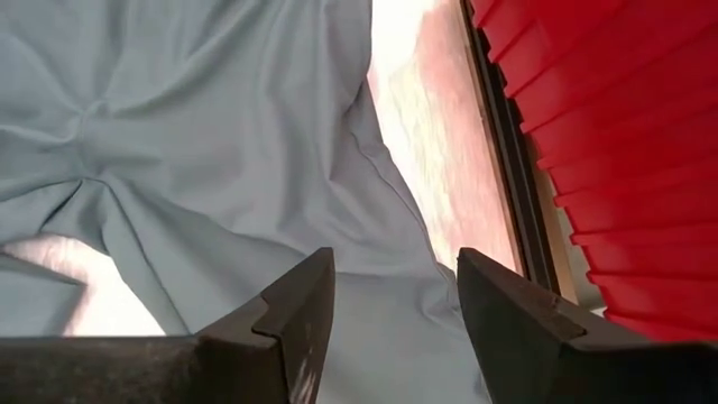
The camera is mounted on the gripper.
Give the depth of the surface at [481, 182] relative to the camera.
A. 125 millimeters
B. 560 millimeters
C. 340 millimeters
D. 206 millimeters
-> C. 340 millimeters
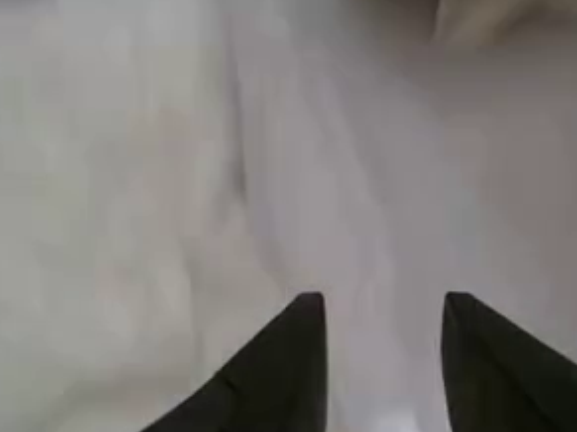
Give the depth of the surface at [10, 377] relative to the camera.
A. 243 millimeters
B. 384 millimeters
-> A. 243 millimeters
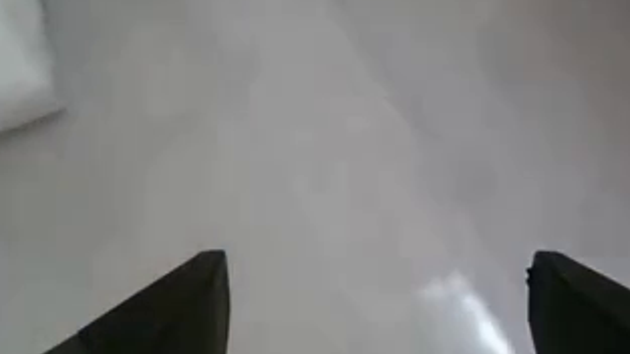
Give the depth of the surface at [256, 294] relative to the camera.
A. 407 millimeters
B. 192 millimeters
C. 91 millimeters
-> A. 407 millimeters
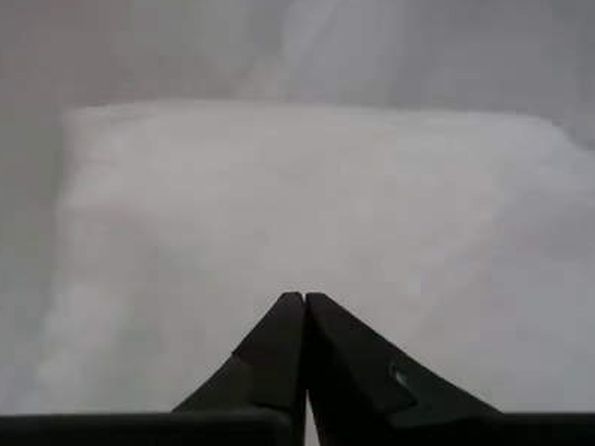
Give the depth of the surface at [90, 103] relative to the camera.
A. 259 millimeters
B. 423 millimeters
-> A. 259 millimeters
